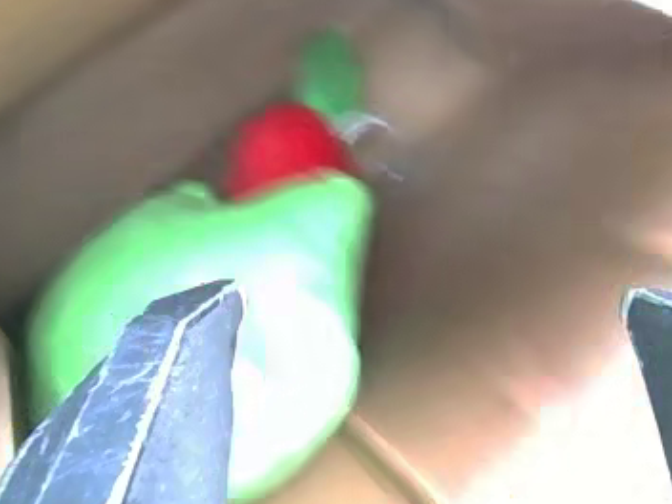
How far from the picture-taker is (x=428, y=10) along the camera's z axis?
285 millimetres

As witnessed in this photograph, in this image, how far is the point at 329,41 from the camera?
288 mm

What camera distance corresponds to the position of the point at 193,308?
0.294 ft

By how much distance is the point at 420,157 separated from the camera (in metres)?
0.27

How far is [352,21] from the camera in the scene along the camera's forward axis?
0.952 feet

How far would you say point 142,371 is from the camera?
0.08 m

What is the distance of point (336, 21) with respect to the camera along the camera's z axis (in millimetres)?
290

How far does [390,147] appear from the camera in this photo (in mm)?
277
